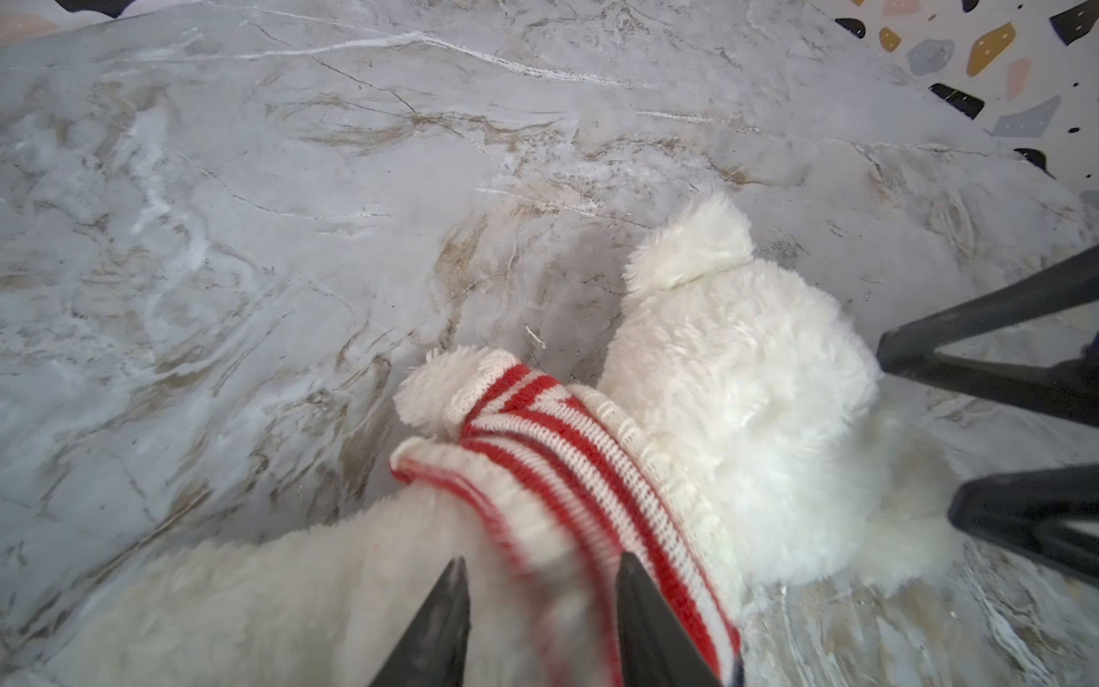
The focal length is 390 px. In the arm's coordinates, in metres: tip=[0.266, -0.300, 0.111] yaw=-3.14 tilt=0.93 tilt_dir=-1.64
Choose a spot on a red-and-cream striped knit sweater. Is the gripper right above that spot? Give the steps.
Red-and-cream striped knit sweater: at (566, 502)
Spot straight below the gripper: (534, 583)
Error right in the picture ≈ 0.008 m
Error up in the picture ≈ 0.019 m
Picture right, in the arm's axes = (cos(yaw), sin(yaw)) = (cos(-3.14), sin(-3.14)) = (-1.000, -0.002)
Picture up, in the arm's axes = (-sin(yaw), cos(yaw)) = (0.002, -1.000)
Move = error right · picture right + error up · picture up = 0.008 · (-1.000, -0.002) + 0.019 · (0.002, -1.000) = (-0.008, -0.019) m
Target = tip + move = (0.266, -0.300) + (-0.008, -0.019) = (0.258, -0.319) m
Distance to move = √((-0.008)² + (-0.019)²) = 0.021 m
Lined up (within 0.02 m)? 0.021 ≥ 0.02, so no
